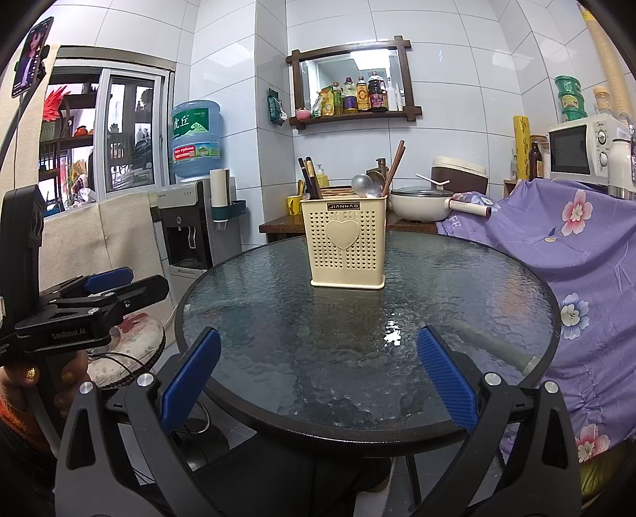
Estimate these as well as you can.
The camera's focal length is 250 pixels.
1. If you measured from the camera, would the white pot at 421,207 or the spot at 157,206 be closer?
The white pot at 421,207
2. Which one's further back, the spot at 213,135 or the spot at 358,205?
The spot at 213,135
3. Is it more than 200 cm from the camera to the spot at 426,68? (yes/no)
No
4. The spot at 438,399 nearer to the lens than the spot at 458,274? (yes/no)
Yes
